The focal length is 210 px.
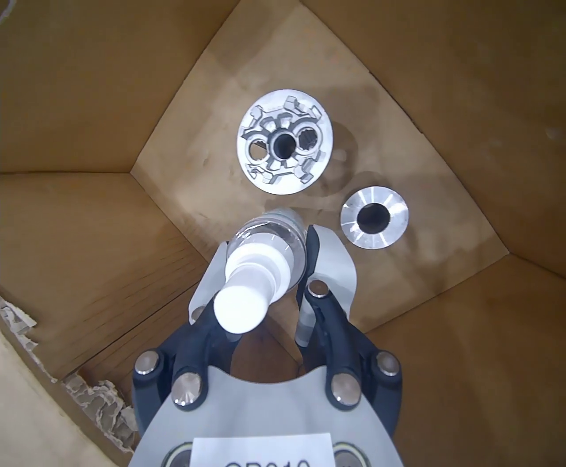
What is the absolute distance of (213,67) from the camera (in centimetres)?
17.4

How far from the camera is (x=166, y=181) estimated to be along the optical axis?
218 mm

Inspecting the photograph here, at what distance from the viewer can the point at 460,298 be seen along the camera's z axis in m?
0.158

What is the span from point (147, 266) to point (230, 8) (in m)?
0.221

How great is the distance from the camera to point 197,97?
0.606ft

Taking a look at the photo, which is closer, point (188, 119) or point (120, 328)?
point (120, 328)

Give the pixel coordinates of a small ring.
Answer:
(397,212)

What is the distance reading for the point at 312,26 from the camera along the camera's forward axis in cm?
14.7

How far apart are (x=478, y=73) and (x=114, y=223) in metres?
0.247

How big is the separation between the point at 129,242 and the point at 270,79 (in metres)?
0.179

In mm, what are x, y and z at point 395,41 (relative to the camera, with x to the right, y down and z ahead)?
(56, -95, 95)

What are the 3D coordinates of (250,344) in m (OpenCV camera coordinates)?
(-0.029, 0.107, 0.209)

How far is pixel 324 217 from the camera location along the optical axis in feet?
0.610

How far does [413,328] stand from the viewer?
0.169 meters

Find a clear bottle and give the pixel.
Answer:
[254,273]

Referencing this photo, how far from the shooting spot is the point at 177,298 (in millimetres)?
182

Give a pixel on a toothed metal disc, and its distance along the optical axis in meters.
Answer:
(287,177), 0.133 meters

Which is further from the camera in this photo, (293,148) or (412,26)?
(293,148)

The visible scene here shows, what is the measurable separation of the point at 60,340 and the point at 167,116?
19.2cm

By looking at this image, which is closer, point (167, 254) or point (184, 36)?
point (184, 36)
